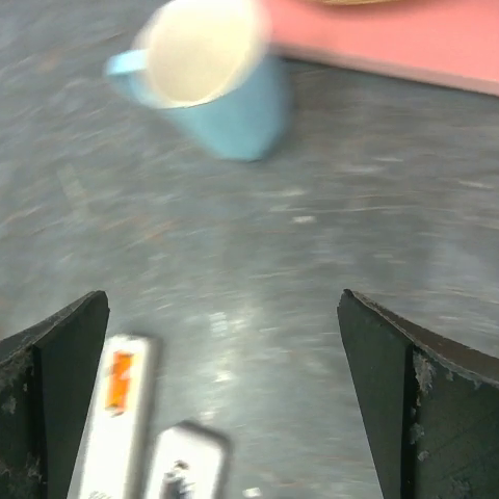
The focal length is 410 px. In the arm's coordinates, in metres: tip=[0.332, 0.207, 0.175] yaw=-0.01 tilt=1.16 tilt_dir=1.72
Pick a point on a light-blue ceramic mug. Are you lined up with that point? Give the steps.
Light-blue ceramic mug: at (201, 67)
Going straight down, the gripper lands at: (300, 326)
Gap right in the picture ≈ -0.034 m
Gap up in the picture ≈ 0.152 m
Picture right, in the arm's axes = (cos(yaw), sin(yaw)) = (cos(-0.01), sin(-0.01)) = (1.000, -0.010)
Picture up, in the arm's axes = (-sin(yaw), cos(yaw)) = (0.010, 1.000)
Move = gap right · picture right + gap up · picture up = -0.034 · (1.000, -0.010) + 0.152 · (0.010, 1.000) = (-0.032, 0.152) m
Target = tip + move = (0.332, 0.207) + (-0.032, 0.152) = (0.300, 0.359) m
Length of the move = √((-0.032)² + 0.152²) = 0.155 m
Lined up (within 0.02 m)? 0.155 ≥ 0.02, so no
